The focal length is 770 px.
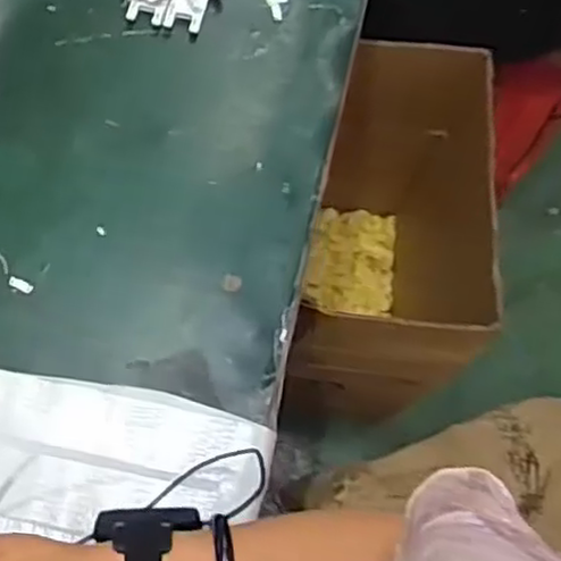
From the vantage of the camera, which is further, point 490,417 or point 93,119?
point 490,417

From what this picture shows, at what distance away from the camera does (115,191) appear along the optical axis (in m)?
0.747

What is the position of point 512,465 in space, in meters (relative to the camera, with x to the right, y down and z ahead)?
(0.382, 0.311, 1.407)

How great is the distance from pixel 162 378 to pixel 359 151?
2.884ft

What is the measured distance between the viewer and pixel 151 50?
0.824 meters

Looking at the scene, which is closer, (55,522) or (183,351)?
(55,522)

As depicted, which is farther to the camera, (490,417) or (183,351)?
(490,417)

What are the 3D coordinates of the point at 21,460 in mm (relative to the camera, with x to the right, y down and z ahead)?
(-227, 158, 650)

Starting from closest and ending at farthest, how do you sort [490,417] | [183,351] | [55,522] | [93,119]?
[55,522], [183,351], [93,119], [490,417]

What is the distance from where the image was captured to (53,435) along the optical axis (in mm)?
658

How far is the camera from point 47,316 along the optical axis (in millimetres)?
705

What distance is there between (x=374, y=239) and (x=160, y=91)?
2.567 feet

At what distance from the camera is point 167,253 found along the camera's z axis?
28.79 inches

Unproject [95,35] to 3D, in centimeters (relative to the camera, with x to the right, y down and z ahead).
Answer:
(-20.2, -26.9, 81.6)

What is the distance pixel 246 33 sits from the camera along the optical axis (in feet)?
2.748

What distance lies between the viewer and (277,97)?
0.800m

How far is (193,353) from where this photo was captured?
2.305ft

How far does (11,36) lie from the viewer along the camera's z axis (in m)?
0.786

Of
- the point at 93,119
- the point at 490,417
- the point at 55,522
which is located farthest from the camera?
the point at 490,417

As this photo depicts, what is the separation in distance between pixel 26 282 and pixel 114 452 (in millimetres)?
185

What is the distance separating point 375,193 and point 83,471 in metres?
0.954

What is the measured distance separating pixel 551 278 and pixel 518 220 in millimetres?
179

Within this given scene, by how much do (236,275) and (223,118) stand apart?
6.95 inches
